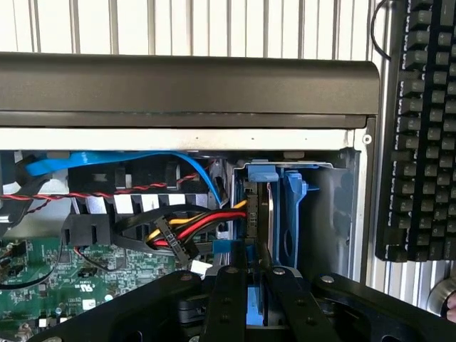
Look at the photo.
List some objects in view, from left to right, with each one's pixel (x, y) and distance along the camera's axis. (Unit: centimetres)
1. green circuit board: [67, 293]; 30.1 cm
2. blue flat cable: [76, 159]; 14.6 cm
3. silver metal round object: [276, 271]; 11.0 cm
4. silver metal round object: [328, 279]; 10.5 cm
5. silver metal round object: [367, 139]; 14.9 cm
6. black keyboard: [417, 220]; 30.4 cm
7. silver metal round object: [437, 298]; 35.1 cm

